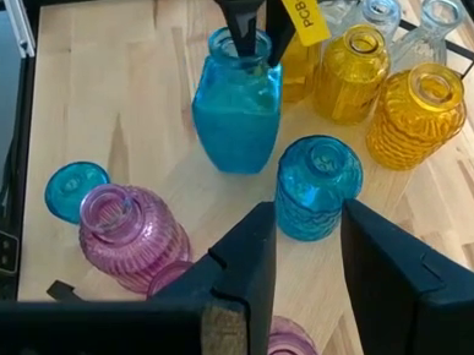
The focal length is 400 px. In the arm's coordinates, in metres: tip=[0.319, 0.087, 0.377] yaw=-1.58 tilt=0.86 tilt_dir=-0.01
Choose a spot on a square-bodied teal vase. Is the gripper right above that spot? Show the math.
Square-bodied teal vase: at (237, 113)
Where the gripper would land: (284, 317)
Offset right in the picture ≈ -0.036 m
Offset up in the picture ≈ 0.128 m
Picture right, in the arm's axes = (cos(yaw), sin(yaw)) = (cos(-1.58), sin(-1.58)) = (-0.009, -1.000)
Picture up, in the arm's axes = (-sin(yaw), cos(yaw)) = (1.000, -0.009)
Move = offset right * picture right + offset up * picture up = -0.036 * (-0.009, -1.000) + 0.128 * (1.000, -0.009) = (0.128, 0.035) m
New position = tip + move = (0.319, 0.087) + (0.128, 0.035) = (0.447, 0.122) m
Length of the move = sqrt(0.128^2 + 0.035^2) = 0.133 m
Lined up (within 0.02 m)? 0.133 >= 0.02, so no
